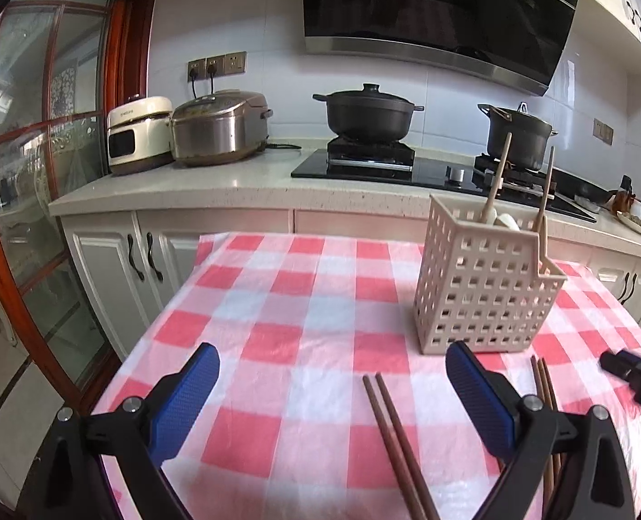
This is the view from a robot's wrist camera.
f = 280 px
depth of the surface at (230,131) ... 26 inches
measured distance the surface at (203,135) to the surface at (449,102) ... 34 inches
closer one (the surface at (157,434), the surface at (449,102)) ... the surface at (157,434)
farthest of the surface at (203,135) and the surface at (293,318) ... the surface at (203,135)
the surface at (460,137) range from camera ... 36 inches
